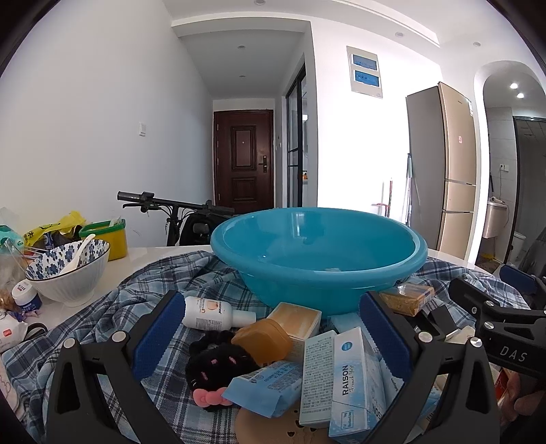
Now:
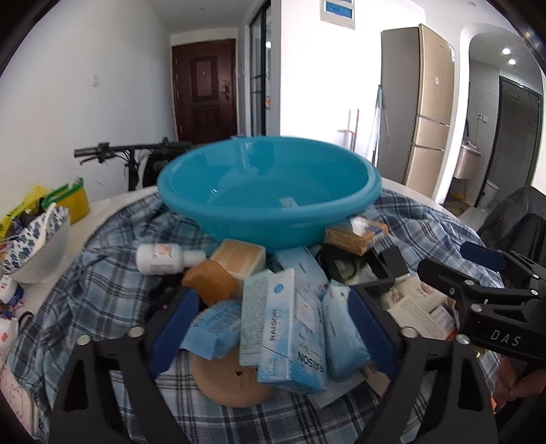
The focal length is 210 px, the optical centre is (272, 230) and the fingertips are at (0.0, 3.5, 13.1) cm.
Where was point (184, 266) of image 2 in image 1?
[232, 325]
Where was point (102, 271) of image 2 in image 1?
[139, 313]
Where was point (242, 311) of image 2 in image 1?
[303, 371]
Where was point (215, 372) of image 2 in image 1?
[266, 433]
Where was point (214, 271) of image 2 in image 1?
[271, 330]
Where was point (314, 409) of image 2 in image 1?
out of view
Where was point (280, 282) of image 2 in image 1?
[347, 341]
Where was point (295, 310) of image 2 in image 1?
[366, 366]
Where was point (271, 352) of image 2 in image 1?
[344, 406]
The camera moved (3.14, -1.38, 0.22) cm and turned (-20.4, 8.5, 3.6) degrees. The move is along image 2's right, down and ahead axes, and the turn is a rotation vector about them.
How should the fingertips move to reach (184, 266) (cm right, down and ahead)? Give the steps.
In image 1: (232, 325)
Lens distortion: too large to triangulate
Depth ≈ 24.3 cm
Right of the camera ≈ -11.0 cm
Down from the camera ≈ 4.4 cm
From the fingertips = (right, down, depth) - fingertips = (-11.0, 4.4, 24.3) - (0.0, 3.5, 13.1) = (-11.0, 0.9, 11.2) cm
If I closed now, would that point be between the fingertips? no
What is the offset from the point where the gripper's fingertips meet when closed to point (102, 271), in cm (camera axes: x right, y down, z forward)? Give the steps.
In image 1: (139, 313)
Lens distortion: too large to triangulate
Depth ≈ 19.6 cm
Right of the camera ≈ -21.4 cm
Down from the camera ≈ 5.1 cm
From the fingertips = (right, down, depth) - fingertips = (-21.4, 5.1, 19.6) - (0.0, 3.5, 13.1) = (-21.4, 1.6, 6.5) cm
If I closed now, would that point be between the fingertips? no
